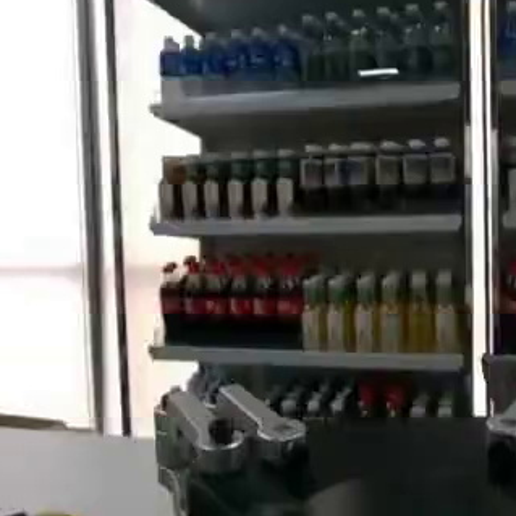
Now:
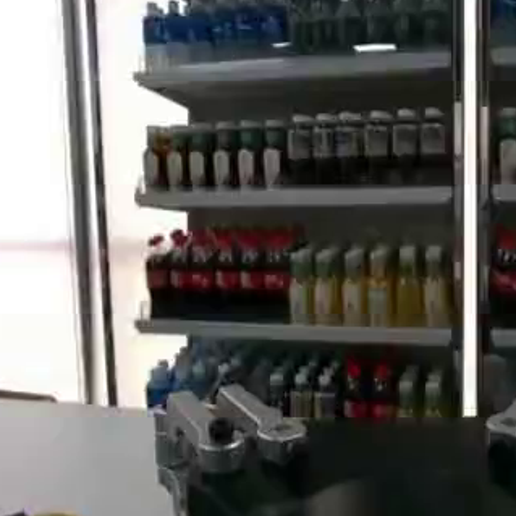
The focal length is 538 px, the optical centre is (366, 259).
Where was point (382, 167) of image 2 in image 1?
[392, 196]
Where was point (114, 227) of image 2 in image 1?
[129, 254]
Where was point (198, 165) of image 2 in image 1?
[212, 194]
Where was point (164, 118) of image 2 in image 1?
[179, 149]
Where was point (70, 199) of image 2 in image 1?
[83, 226]
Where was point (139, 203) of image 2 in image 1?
[154, 230]
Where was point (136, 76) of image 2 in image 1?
[152, 108]
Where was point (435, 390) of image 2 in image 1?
[447, 416]
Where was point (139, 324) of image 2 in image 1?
[153, 350]
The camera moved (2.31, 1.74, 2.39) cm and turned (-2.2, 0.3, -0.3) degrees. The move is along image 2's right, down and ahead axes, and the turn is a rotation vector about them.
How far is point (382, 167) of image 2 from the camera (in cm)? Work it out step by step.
In image 1: (392, 196)
Lens distortion: small
Without the rotation = (392, 196) rotated by (2.2, -0.3, 0.3) degrees = (390, 175)
Parallax in x = 390 − 382 = 8 px, too small to triangulate
Estimated depth ≈ 144.3 cm
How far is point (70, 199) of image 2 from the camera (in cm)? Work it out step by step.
In image 1: (83, 226)
Lens distortion: small
Without the rotation = (83, 226) rotated by (2.2, -0.3, 0.3) degrees = (79, 204)
Parallax in x = 79 − 70 = 9 px, too small to triangulate
Estimated depth ≈ 224.9 cm
